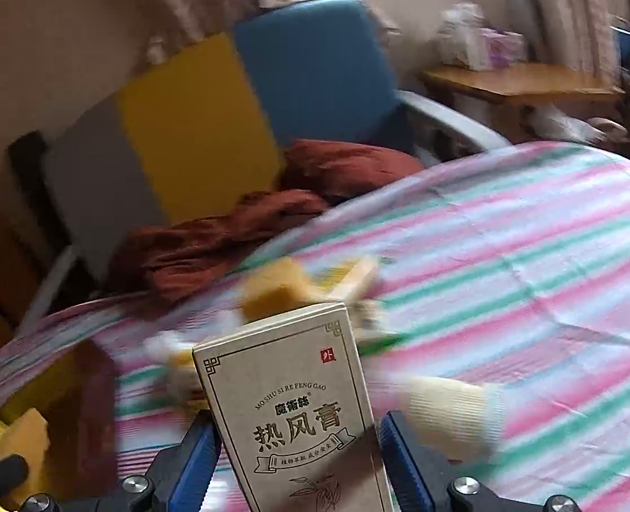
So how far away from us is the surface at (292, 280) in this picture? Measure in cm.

29.1 cm

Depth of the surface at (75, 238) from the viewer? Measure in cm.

99.7 cm

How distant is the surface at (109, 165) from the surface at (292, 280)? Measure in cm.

92.5 cm

